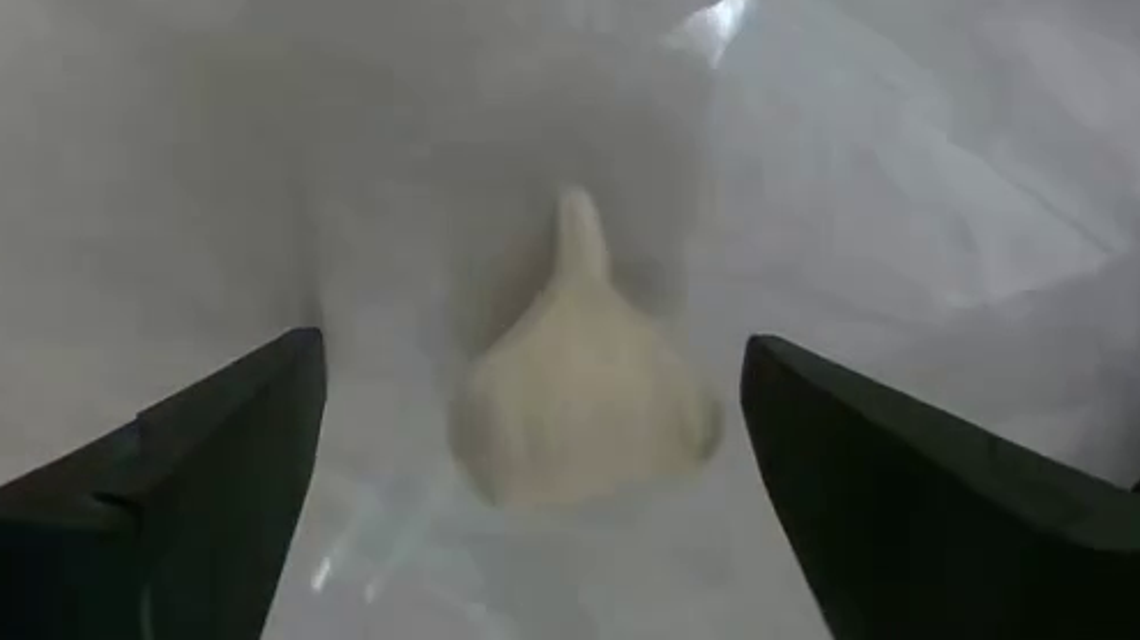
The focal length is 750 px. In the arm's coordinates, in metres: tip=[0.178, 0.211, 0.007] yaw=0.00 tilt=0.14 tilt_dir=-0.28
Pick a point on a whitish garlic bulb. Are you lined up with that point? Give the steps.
Whitish garlic bulb: pixel (583, 390)
Going straight down, the gripper lands at: (544, 357)
Error right in the picture: about 0.002 m
Error up in the picture: about 0.004 m
Picture right, in the arm's axes = (cos(yaw), sin(yaw)) = (cos(0.00), sin(0.00)) = (1.000, 0.000)
Picture up, in the arm's axes = (-sin(yaw), cos(yaw)) = (0.000, 1.000)
Move = error right * picture right + error up * picture up = 0.002 * (1.000, 0.000) + 0.004 * (0.000, 1.000) = (0.002, 0.004) m
Goal = tip + move = (0.178, 0.211) + (0.002, 0.004) = (0.180, 0.215) m
Distance to move = sqrt(0.002^2 + 0.004^2) = 0.004 m
Lined up (within 0.02 m)? 0.004 < 0.02, so yes
